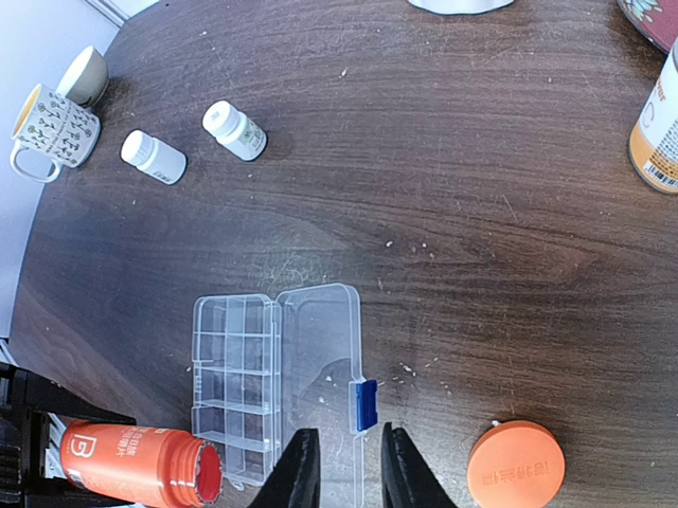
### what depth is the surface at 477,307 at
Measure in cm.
Close to 19.0 centimetres.

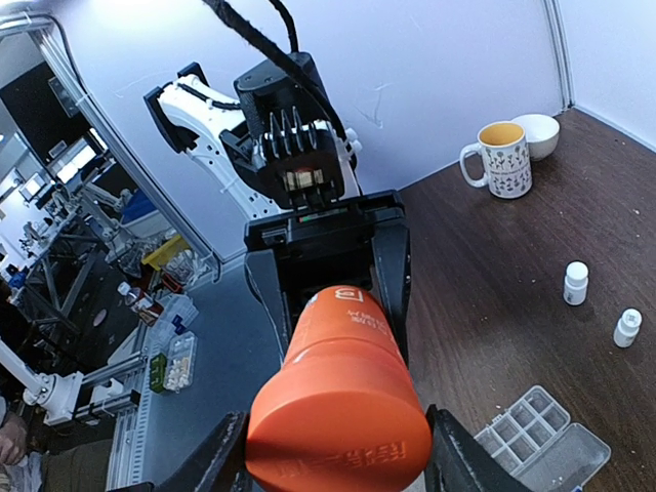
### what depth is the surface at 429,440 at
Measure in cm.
Close to 7.8 centimetres.

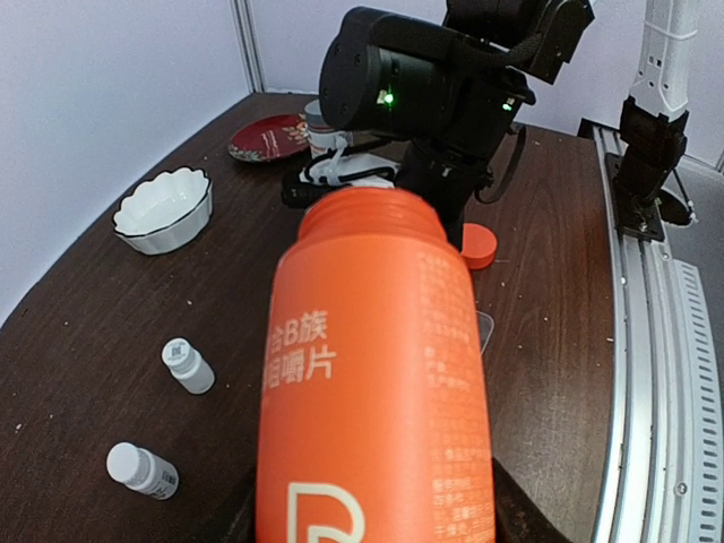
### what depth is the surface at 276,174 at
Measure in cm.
Close to 51.1 centimetres.

